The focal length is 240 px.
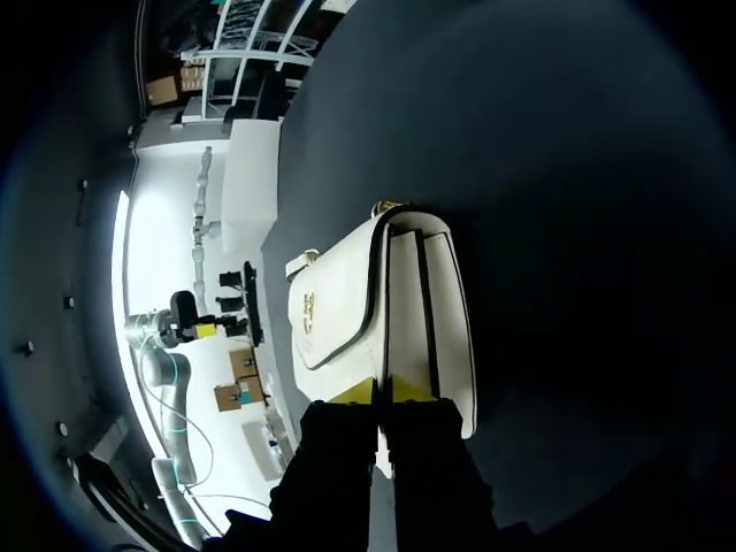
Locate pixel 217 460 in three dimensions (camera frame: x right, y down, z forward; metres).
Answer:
(-2.148, 2.333, 2.054)

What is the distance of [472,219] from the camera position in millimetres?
129

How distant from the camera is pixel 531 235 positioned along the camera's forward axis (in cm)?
10.1

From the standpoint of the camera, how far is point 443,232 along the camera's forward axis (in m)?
0.136

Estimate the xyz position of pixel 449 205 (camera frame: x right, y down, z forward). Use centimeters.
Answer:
(4.3, -5.0, 14.2)

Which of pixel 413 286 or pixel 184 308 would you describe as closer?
pixel 413 286

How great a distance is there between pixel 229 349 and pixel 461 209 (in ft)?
9.931

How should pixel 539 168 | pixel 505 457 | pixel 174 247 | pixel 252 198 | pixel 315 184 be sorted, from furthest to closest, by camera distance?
pixel 174 247, pixel 252 198, pixel 315 184, pixel 505 457, pixel 539 168

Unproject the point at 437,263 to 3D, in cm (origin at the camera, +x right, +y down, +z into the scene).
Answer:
(3.3, -1.2, 13.6)

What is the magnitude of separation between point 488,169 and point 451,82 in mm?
77

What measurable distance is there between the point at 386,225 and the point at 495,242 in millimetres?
59

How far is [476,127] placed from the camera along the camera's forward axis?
115mm

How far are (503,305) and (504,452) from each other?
0.316 ft

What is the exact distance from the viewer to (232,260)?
250.0 cm

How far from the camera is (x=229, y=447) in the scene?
2223 millimetres

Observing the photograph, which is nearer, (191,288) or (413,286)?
(413,286)

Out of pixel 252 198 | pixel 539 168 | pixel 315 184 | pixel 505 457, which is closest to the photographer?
pixel 539 168

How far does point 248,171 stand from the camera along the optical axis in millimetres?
499

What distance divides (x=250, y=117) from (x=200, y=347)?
2826mm

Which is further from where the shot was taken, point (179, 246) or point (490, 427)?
point (179, 246)

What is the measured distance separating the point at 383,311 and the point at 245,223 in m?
0.554

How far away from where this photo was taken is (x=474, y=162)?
0.399 feet

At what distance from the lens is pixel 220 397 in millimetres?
2044
